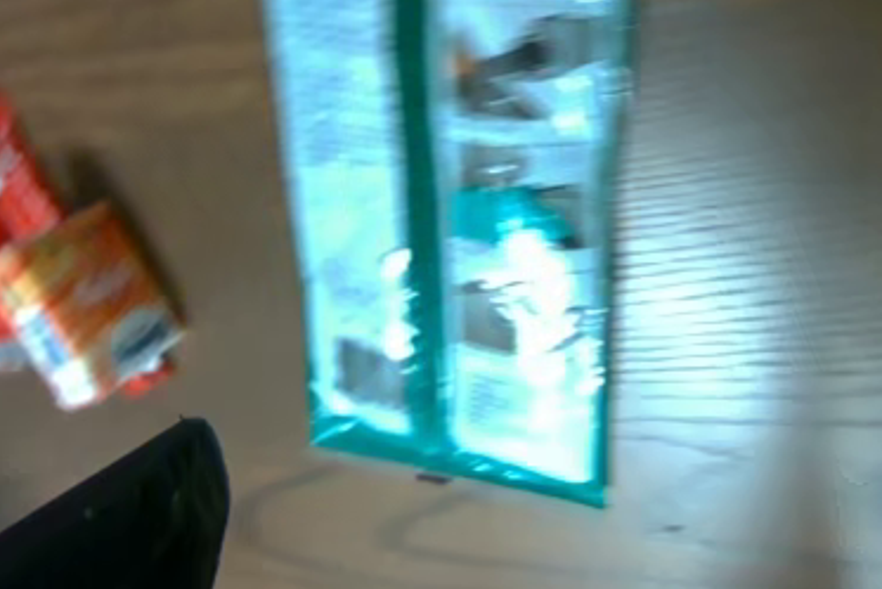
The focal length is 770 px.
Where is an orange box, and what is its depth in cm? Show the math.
Pixel: (74, 287)
Edges: (40, 234), (127, 377)
Size in pixels = √((127 - 40)² + (377 - 234)²) = 167 px
Actual size ≈ 7.1 cm
Depth = focal length · actual size / size in pixels = 770 · 7.1 / 167 = 32.7 cm
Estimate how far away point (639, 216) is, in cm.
27.8
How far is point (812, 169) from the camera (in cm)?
25.4
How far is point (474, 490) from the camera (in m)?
0.356
